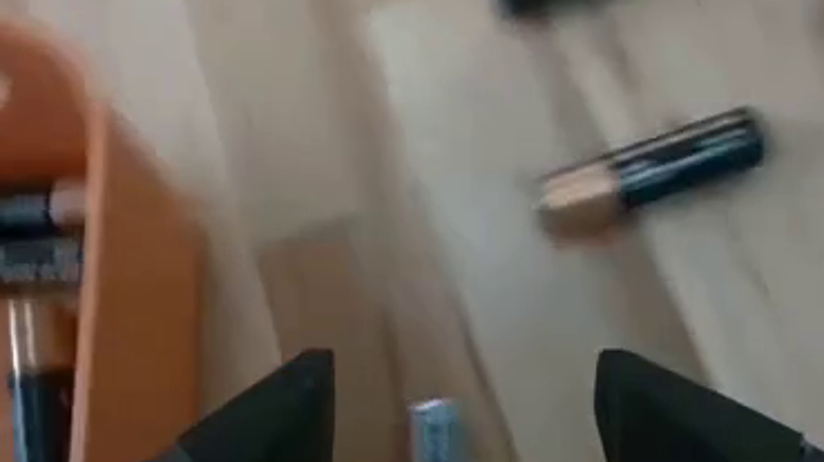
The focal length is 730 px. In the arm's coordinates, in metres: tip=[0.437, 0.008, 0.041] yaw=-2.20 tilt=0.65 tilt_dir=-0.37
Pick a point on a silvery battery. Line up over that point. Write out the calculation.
Silvery battery: pixel (438, 434)
Going straight down, the gripper lands at: (503, 410)
Error right in the image ≈ -0.014 m
Error up in the image ≈ -0.005 m
Image right, in the arm's axes = (cos(yaw), sin(yaw)) = (cos(-2.20), sin(-2.20)) = (-0.589, -0.808)
Image up, in the arm's axes = (-sin(yaw), cos(yaw)) = (0.808, -0.589)
Move = error right * image right + error up * image up = -0.014 * (-0.589, -0.808) + (-0.005) * (0.808, -0.589) = (0.004, 0.014) m
Goal = tip + move = (0.437, 0.008) + (0.004, 0.014) = (0.441, 0.022) m
Distance to move = sqrt(0.004^2 + 0.014^2) = 0.015 m
Already lined up (within 0.02 m)? 0.015 < 0.02, so yes
